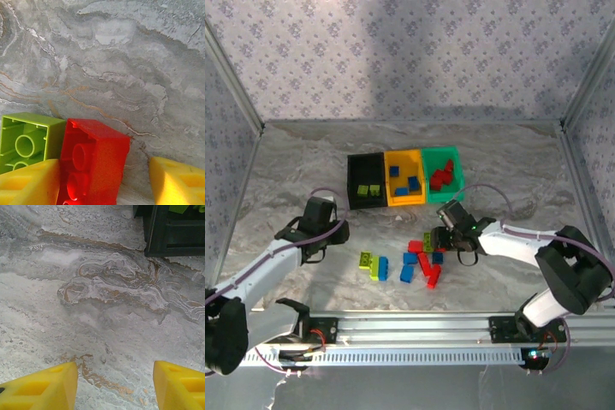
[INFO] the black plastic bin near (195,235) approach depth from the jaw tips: 8 cm.
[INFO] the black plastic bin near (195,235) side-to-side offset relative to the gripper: Right by 6 cm.
